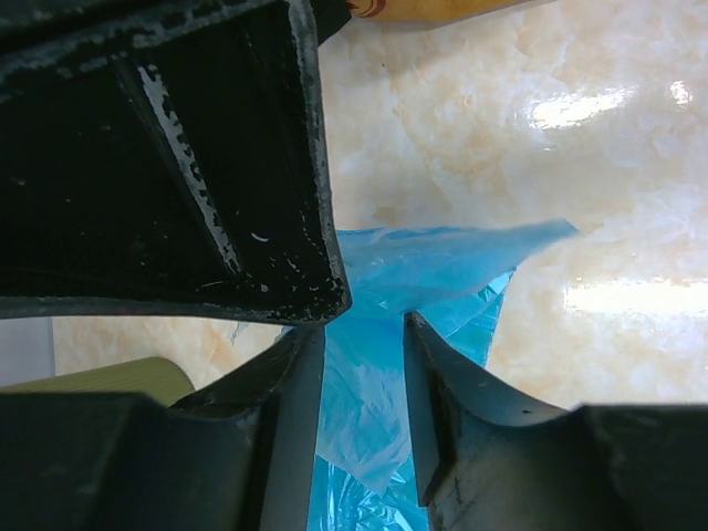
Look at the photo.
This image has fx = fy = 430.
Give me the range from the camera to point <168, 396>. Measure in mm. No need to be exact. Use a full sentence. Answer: The image puts point <168, 396> at a depth of 389mm.
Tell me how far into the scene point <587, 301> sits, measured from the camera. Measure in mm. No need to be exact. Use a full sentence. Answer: The camera is separated from point <587, 301> by 277mm.
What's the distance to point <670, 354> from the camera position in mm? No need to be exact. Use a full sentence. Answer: From where the picture was taken, point <670, 354> is about 260mm away.
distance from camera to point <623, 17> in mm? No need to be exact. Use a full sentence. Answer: From where the picture was taken, point <623, 17> is about 261mm away.
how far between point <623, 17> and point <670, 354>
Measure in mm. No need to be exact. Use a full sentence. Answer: Between point <623, 17> and point <670, 354>, the distance is 208mm.
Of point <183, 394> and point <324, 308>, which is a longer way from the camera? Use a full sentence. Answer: Comparing point <324, 308> and point <183, 394>, the more distant object is point <183, 394>.
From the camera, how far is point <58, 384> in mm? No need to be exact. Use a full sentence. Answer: Looking through the camera, point <58, 384> is about 335mm away.
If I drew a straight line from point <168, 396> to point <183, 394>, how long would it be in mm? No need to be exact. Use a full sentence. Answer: Measured point to point, point <168, 396> and point <183, 394> are 17mm apart.
